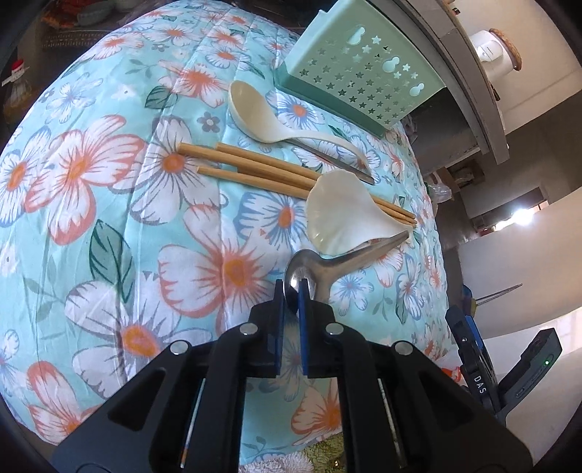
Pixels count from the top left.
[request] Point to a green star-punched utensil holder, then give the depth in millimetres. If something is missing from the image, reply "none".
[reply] (358, 69), 200 mm
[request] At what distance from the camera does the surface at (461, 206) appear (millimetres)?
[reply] 3512 mm
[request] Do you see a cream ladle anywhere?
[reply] yes
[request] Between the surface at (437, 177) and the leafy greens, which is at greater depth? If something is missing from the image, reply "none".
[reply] none
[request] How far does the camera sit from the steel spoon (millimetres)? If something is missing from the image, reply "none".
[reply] 162 mm
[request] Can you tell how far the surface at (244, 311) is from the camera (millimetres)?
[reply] 105 mm
